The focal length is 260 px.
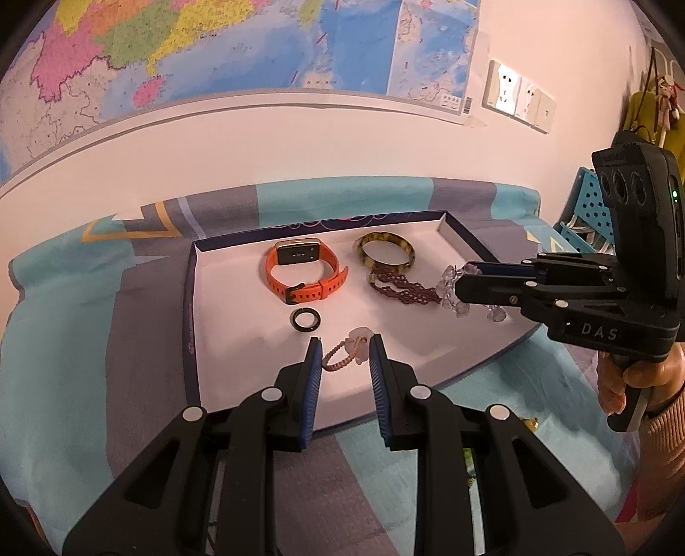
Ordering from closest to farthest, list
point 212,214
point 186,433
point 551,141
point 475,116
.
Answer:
point 186,433, point 212,214, point 475,116, point 551,141

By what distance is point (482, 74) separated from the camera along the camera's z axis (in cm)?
27.1

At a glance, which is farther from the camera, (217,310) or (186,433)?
(217,310)

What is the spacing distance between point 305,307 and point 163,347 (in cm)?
12.5

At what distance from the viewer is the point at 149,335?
0.171 meters

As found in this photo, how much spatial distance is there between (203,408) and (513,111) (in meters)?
0.550

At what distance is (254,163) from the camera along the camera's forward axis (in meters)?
0.271

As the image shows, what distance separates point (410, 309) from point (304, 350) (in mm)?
101

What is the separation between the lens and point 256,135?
0.251 meters

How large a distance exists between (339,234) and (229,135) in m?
0.167

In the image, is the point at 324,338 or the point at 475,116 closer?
the point at 324,338

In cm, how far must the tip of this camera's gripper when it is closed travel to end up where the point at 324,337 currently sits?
6.9

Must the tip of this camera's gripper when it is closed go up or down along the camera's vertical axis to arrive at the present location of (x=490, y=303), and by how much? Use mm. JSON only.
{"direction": "up", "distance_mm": 19}

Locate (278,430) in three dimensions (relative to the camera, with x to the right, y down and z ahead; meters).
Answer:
(-0.019, 0.045, 0.065)

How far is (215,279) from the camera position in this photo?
223 mm

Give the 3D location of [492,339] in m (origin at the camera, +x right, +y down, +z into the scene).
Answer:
(0.137, 0.059, 0.211)

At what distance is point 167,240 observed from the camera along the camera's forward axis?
26.0 centimetres

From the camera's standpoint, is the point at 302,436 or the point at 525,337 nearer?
the point at 302,436

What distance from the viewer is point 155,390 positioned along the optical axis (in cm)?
14.1

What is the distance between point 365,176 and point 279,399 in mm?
313

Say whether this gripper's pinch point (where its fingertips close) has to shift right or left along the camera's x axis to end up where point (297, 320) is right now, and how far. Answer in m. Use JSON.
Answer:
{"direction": "left", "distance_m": 0.037}

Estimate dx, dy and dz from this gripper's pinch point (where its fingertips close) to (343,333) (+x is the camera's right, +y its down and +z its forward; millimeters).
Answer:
(0, 10, 71)

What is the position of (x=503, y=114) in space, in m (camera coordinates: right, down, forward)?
(0.281, -0.285, 0.334)

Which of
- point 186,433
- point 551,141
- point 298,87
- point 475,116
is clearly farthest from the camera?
point 551,141

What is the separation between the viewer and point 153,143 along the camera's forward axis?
20.2 centimetres

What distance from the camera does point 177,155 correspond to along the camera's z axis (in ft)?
0.739

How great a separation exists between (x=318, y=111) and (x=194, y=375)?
0.936 ft
